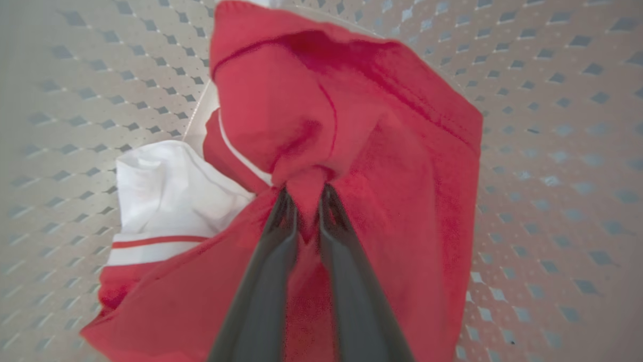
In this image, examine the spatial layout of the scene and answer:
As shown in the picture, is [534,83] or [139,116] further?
[139,116]

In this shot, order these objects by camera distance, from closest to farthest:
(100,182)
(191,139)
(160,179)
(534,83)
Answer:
(534,83), (100,182), (160,179), (191,139)

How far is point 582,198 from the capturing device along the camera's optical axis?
99 millimetres

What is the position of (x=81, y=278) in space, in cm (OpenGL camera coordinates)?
(-14.2, -5.8, -14.5)

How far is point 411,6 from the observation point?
0.416ft

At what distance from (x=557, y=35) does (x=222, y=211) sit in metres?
0.188

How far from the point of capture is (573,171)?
0.342 feet

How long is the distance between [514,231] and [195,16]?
0.665ft

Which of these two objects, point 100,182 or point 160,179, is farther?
point 160,179

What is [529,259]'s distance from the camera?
0.375 ft

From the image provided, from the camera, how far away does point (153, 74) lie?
0.456 feet

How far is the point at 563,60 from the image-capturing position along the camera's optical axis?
10.1 cm

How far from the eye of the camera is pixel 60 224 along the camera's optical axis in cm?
12.6

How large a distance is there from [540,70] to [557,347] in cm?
11.2

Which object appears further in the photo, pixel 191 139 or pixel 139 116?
pixel 191 139

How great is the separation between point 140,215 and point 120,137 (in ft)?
0.172

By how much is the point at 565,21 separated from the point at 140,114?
0.669ft

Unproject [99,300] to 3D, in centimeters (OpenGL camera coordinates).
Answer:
(-13.9, -7.5, -15.4)

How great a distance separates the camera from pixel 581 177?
0.331 ft

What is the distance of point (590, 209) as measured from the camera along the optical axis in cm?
9.6

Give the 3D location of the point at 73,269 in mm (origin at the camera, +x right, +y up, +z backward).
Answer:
(-142, -51, -139)

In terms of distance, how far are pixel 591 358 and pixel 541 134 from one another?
3.51 inches

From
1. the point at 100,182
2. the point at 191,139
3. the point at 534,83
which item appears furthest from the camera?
the point at 191,139
